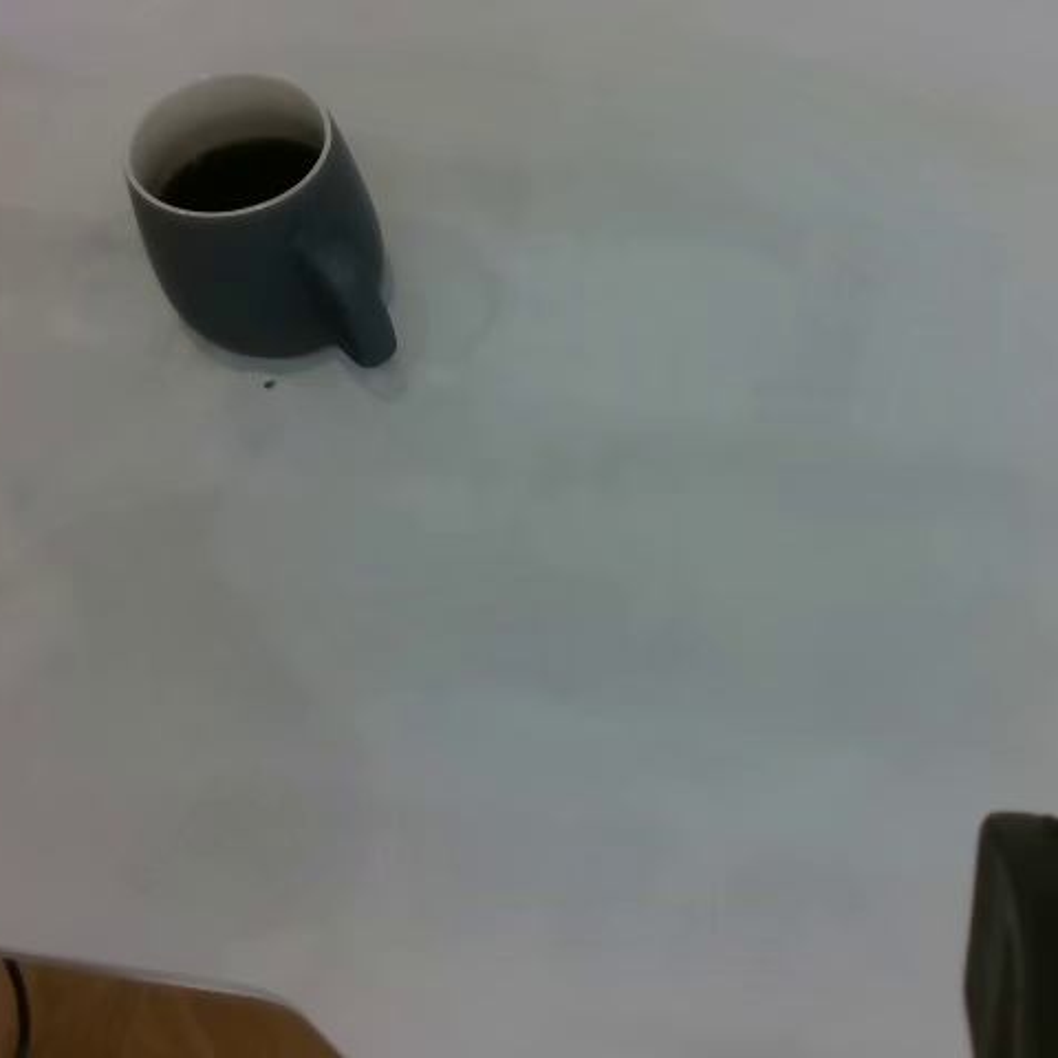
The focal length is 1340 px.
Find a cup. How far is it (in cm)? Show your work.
Position in the image: (252, 252)
Edge pixels: (216, 77), (296, 355)
Size in pixels = sqrt((296 - 216)^2 + (355 - 77)^2) = 289 px
Physical size: about 11.5 cm
Depth = focal length * physical size / size in pixels = 1340 * 11.5 / 289 = 53.3 cm
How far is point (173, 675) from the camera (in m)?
0.509
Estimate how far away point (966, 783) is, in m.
0.494
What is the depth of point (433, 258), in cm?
61.3
